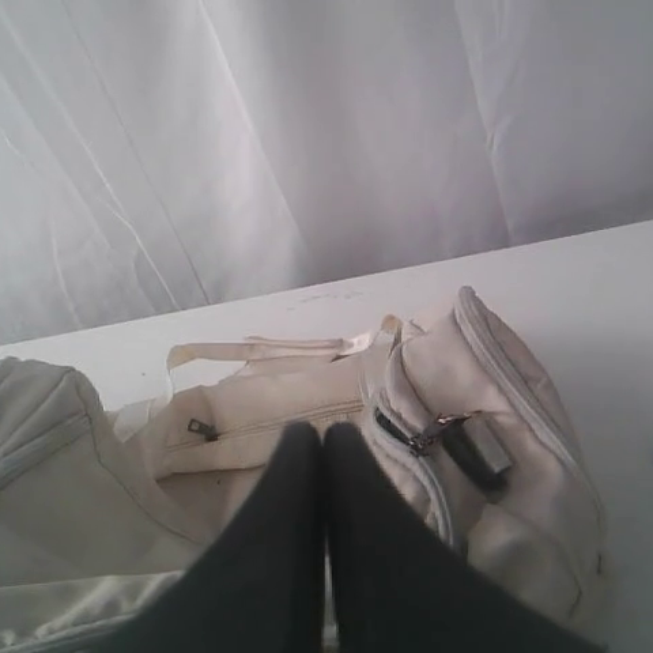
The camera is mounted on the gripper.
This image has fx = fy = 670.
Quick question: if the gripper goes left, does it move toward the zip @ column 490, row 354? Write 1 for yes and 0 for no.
0
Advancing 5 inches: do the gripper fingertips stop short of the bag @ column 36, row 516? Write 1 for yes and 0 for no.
1
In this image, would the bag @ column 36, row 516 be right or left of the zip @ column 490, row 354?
Left
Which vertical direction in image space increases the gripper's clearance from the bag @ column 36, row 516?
Up
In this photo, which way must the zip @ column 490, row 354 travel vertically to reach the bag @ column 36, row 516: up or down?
Down
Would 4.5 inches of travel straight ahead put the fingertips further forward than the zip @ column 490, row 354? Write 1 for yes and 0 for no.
0
